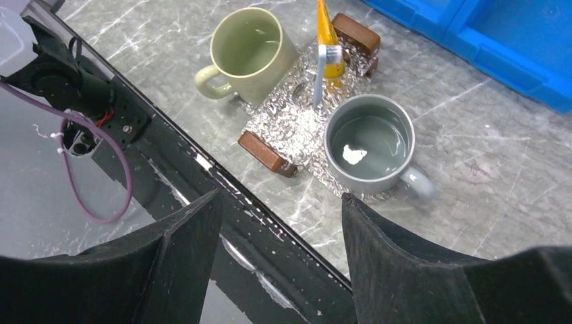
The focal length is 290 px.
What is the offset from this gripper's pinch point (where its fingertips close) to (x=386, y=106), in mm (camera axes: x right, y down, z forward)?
(105, -74, 154)

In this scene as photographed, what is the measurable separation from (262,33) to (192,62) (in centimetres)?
14.1

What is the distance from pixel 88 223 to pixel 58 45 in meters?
0.262

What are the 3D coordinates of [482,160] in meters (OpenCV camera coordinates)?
(0.227, 0.000, 0.345)

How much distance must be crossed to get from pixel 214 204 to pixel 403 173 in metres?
0.208

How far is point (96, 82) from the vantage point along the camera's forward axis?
44.5cm

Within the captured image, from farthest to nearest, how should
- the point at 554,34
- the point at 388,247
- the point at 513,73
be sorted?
the point at 554,34 > the point at 513,73 > the point at 388,247

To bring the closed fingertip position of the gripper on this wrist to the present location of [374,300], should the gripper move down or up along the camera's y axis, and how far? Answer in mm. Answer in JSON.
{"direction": "down", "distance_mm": 23}

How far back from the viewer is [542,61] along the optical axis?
0.343 meters

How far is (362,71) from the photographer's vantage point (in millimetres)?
328

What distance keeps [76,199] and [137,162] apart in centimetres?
12.3

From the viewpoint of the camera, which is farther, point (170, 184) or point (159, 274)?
point (170, 184)

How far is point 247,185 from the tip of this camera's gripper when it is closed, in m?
0.266

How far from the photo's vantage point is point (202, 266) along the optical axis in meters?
0.117

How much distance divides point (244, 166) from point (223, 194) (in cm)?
5.0

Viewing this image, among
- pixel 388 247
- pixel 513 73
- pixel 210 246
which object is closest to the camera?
pixel 388 247

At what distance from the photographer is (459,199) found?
344 millimetres

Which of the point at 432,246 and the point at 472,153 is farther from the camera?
the point at 472,153

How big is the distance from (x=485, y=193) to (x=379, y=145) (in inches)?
5.22

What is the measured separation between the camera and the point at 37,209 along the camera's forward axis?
1.599 feet

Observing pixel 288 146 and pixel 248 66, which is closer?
pixel 288 146

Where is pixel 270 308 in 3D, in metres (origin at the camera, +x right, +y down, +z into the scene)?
(-0.027, 0.188, 0.372)

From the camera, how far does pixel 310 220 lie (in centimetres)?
38.1

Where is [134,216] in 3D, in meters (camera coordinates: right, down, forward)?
(-0.237, 0.084, 0.440)

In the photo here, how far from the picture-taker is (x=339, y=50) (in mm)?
212

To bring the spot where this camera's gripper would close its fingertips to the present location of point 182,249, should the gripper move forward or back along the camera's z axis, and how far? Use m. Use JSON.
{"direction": "back", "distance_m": 0.054}

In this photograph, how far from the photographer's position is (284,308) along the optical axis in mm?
367
